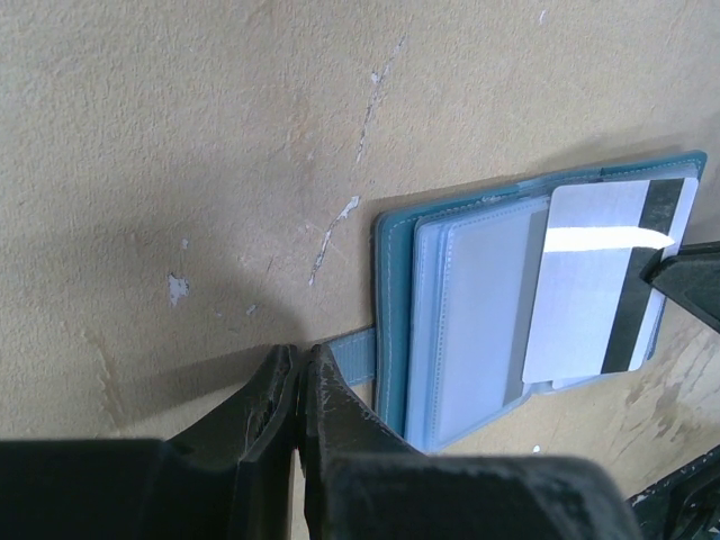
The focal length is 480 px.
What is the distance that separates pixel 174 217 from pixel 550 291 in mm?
140

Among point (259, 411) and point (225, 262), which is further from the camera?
point (225, 262)

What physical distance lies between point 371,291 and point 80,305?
0.086 metres

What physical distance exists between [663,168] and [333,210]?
0.134m

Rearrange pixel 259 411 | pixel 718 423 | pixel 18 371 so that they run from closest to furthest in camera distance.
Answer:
pixel 259 411 → pixel 18 371 → pixel 718 423

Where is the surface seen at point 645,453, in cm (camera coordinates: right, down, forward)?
(19.2, 12.5, 33.5)

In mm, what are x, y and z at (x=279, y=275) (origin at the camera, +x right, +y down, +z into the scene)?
(-24, 1, 140)

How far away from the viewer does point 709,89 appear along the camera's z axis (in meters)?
0.216

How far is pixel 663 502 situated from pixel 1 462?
0.464 m

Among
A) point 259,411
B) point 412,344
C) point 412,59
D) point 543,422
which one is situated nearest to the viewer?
point 259,411

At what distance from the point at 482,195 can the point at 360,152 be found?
4.9 cm

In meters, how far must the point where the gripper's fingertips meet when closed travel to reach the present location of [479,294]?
0.065

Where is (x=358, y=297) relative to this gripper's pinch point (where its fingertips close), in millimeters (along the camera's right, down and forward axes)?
(16, -17, 11)

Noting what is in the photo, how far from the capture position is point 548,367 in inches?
8.05

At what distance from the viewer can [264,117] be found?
12.2cm

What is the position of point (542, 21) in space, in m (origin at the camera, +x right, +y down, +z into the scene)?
(0.058, -0.079, 0.157)

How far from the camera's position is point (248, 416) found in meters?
0.086

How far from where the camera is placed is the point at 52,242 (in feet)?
0.348

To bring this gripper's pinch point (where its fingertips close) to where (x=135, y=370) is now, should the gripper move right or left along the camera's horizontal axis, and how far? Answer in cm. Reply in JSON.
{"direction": "left", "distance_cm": 4.4}

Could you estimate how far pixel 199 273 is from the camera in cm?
12.7

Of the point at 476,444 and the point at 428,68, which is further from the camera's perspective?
the point at 476,444

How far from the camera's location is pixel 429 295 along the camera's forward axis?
0.515 feet

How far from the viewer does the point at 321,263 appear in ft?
0.478

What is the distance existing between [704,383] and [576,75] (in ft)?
0.899

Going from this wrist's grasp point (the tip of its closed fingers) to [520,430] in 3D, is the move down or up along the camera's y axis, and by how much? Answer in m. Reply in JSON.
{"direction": "down", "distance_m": 0.052}

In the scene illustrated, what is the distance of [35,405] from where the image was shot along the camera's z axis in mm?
117
